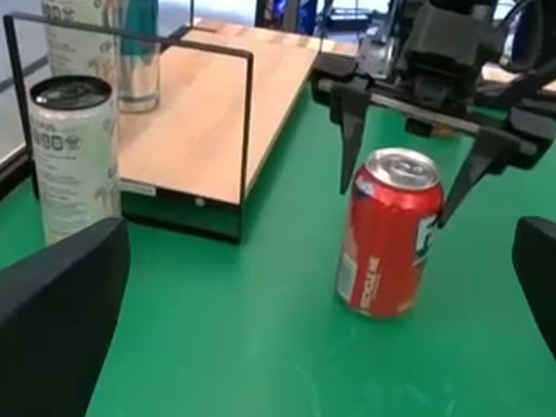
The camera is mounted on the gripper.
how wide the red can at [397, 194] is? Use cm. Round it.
6 centimetres

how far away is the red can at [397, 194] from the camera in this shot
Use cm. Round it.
38 centimetres

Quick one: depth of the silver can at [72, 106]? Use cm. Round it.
36 centimetres

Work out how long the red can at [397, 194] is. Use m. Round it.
0.13 metres

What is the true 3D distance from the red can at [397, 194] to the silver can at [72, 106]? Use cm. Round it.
22 centimetres

